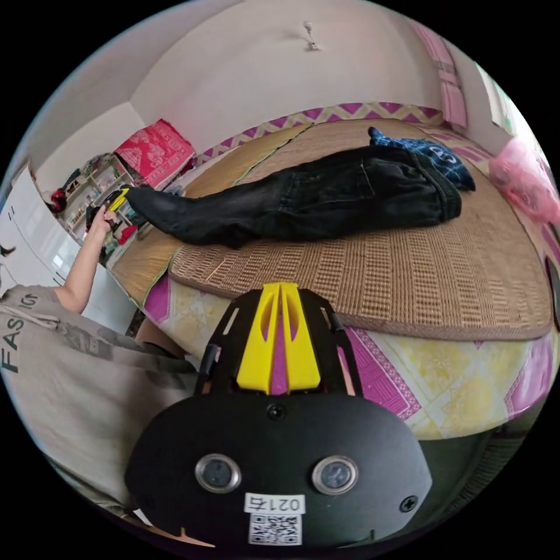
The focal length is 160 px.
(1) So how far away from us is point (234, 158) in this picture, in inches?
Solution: 44
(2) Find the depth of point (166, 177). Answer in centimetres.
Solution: 179
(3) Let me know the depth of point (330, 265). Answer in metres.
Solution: 0.27
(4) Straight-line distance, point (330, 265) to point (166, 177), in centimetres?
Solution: 282
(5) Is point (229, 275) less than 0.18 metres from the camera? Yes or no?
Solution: No.
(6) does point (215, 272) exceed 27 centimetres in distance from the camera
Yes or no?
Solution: Yes.
